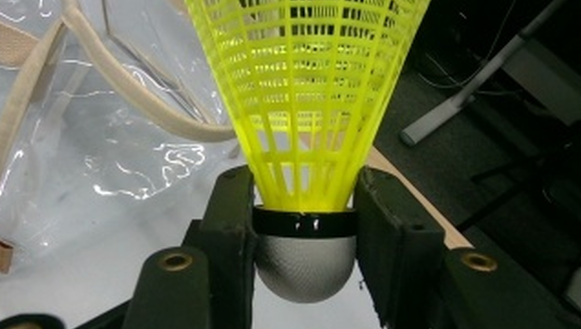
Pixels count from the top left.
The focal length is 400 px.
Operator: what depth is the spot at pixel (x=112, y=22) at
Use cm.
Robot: Around 43.9 centimeters.
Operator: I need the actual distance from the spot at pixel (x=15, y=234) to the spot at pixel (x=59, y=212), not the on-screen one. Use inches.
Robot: Around 1.3 inches.
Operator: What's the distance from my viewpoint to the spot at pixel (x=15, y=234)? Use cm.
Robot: Around 29.3 centimeters.
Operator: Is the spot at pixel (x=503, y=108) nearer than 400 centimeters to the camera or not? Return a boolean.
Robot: True
